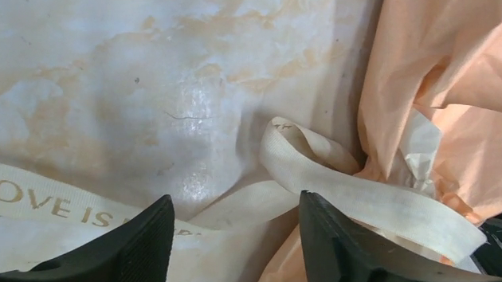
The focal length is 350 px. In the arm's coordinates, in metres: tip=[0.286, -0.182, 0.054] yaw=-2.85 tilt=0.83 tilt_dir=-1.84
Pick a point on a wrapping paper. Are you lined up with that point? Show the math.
Wrapping paper: at (470, 60)
Where the gripper would land if it went straight down: (202, 179)
Gap right in the picture ≈ 0.113 m
Gap up in the picture ≈ 0.062 m
Picture right, in the arm's axes = (cos(yaw), sin(yaw)) = (cos(-2.85), sin(-2.85)) = (-0.958, -0.287)
Picture up, in the arm's axes = (-sin(yaw), cos(yaw)) = (0.287, -0.958)
Move = gap right × picture right + gap up × picture up = 0.113 × (-0.958, -0.287) + 0.062 × (0.287, -0.958) = (-0.090, -0.092) m
New position = tip + move = (0.286, -0.182) + (-0.090, -0.092) = (0.196, -0.274) m
Distance to move = √((-0.090)² + (-0.092)²) = 0.129 m
Lined up (within 0.02 m)? 0.129 ≥ 0.02, so no
